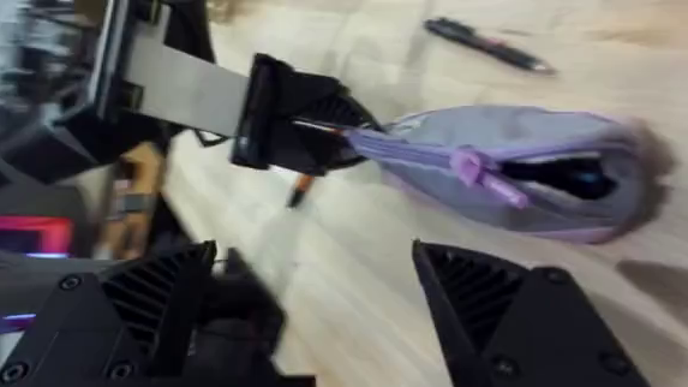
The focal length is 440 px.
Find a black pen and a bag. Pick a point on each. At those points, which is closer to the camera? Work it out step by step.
Black pen: at (453, 30), depth ≈ 39.6 cm
Bag: at (536, 170), depth ≈ 25.4 cm
Depths: 25.4 < 39.6
Closer: bag
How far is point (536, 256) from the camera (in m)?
0.33
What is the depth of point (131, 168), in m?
1.95
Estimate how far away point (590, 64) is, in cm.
30.5
